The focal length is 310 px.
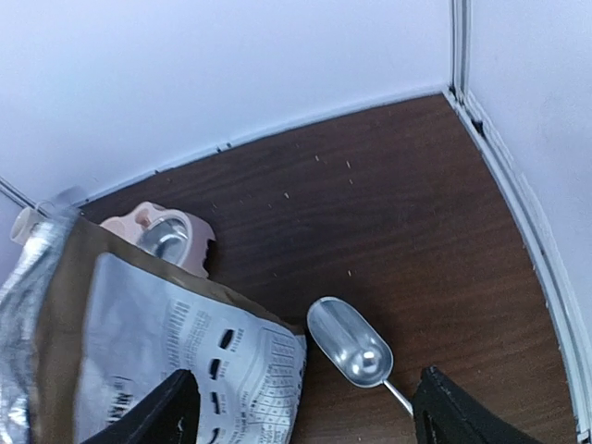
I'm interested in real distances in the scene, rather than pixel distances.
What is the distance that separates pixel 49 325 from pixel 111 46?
0.521m

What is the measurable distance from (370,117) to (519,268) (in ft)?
1.202

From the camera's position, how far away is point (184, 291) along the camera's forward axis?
0.207 meters

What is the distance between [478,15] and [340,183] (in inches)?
14.97

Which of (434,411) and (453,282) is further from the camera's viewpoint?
(453,282)

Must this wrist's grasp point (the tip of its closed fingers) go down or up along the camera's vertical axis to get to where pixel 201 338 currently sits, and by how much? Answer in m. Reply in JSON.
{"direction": "down", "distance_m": 0.030}

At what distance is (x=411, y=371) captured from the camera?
326 millimetres

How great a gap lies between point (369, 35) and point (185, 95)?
35.8 cm

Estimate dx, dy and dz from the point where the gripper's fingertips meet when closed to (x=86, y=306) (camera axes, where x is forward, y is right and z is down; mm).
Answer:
(52, -122, -6)

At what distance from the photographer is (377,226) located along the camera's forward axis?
0.437 metres

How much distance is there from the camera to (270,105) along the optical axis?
0.587 metres

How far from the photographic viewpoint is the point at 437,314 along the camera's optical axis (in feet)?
1.151

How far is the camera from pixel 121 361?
0.500 feet

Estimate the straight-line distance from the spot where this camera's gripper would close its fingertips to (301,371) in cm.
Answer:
25.8

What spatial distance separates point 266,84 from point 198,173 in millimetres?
224

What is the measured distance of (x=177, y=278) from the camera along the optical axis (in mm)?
206

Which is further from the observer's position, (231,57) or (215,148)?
(215,148)

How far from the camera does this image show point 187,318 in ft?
0.665

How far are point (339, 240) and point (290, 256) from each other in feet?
0.240

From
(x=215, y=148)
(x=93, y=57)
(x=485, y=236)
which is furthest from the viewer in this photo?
(x=215, y=148)

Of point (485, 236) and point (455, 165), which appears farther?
point (455, 165)

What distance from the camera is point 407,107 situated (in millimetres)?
542

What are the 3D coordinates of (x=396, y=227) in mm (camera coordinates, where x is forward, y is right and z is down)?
(428, 135, 10)

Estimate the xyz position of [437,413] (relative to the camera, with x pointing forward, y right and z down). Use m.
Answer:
(0.070, 0.038, 0.053)

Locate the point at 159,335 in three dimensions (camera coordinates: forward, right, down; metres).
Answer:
(0.182, -0.092, 0.075)

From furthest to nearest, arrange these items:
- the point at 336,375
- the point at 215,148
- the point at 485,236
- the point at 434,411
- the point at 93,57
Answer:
the point at 215,148 > the point at 93,57 > the point at 485,236 > the point at 336,375 > the point at 434,411

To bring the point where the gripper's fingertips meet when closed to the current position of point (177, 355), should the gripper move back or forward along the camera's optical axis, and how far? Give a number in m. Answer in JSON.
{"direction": "forward", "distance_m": 0.095}
